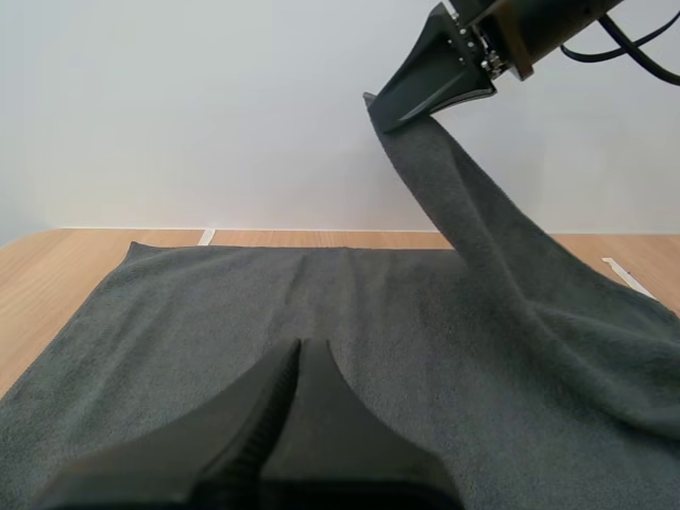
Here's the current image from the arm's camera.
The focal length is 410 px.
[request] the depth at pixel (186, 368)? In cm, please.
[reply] 29.9 centimetres
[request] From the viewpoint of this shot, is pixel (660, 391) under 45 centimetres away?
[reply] Yes
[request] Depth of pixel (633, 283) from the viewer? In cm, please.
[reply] 41.1 centimetres
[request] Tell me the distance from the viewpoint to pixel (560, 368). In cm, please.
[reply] 29.7 centimetres
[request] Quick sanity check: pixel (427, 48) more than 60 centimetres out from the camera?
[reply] No
